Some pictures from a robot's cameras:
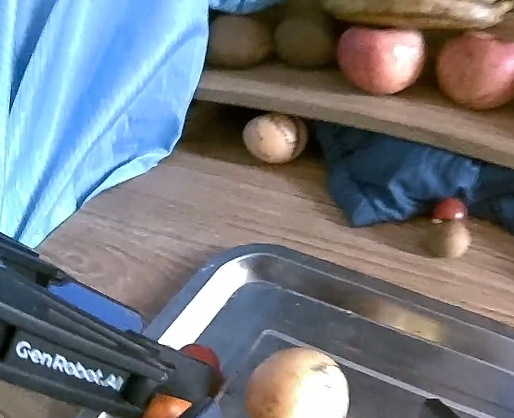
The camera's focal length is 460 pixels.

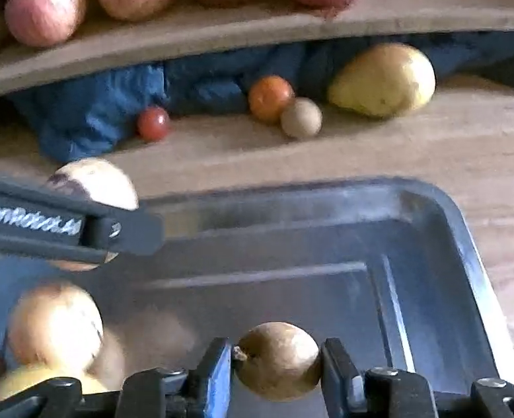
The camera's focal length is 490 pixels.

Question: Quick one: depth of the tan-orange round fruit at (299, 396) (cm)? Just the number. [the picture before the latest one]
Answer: 19.0

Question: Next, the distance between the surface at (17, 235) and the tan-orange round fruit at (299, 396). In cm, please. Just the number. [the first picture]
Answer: 26.3

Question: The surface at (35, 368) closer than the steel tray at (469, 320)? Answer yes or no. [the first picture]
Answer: yes

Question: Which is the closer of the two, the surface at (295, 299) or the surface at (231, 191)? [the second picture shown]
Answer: surface at (295, 299)

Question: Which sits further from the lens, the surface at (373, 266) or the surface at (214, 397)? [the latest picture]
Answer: surface at (373, 266)

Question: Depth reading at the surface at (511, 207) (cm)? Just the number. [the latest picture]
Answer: 27.0

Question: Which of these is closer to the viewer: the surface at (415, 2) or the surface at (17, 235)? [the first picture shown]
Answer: surface at (415, 2)

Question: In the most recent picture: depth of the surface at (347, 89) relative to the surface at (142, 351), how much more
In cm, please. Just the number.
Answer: 9.6

